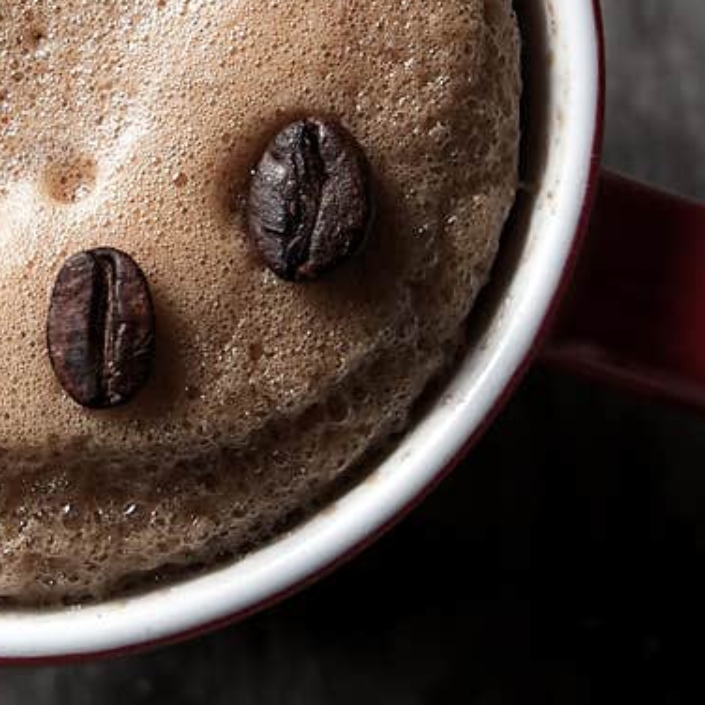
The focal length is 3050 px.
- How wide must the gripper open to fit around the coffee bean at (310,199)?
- ~0.8 centimetres
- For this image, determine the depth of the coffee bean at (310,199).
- ~20.5 centimetres
